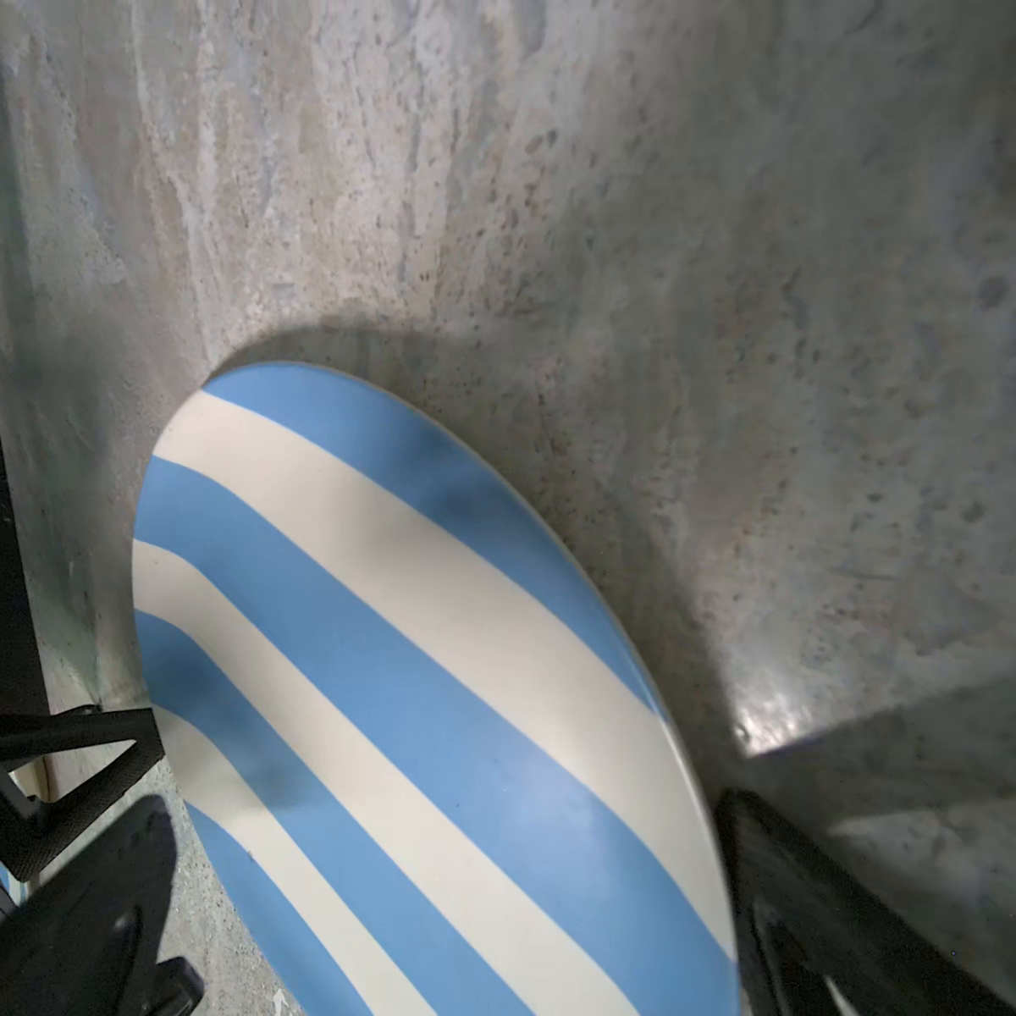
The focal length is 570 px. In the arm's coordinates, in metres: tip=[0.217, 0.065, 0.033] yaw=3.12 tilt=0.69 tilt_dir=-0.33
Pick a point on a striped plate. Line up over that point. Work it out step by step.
Striped plate: at (422, 749)
Spot straight below the gripper: (504, 754)
Error right in the picture ≈ -0.022 m
Error up in the picture ≈ -0.009 m
Picture right, in the arm's axes = (cos(yaw), sin(yaw)) = (cos(3.12), sin(3.12)) = (-1.000, 0.022)
Picture up, in the arm's axes = (-sin(yaw), cos(yaw)) = (-0.022, -1.000)
Move = error right × picture right + error up × picture up = -0.022 × (-1.000, 0.022) + (-0.009) × (-0.022, -1.000) = (0.022, 0.009) m
Goal = tip + move = (0.217, 0.065) + (0.022, 0.009) = (0.239, 0.074) m
Length of the move = √(0.022² + 0.009²) = 0.024 m
Lined up before the move (within 0.02 m)? 0.024 ≥ 0.02, so no
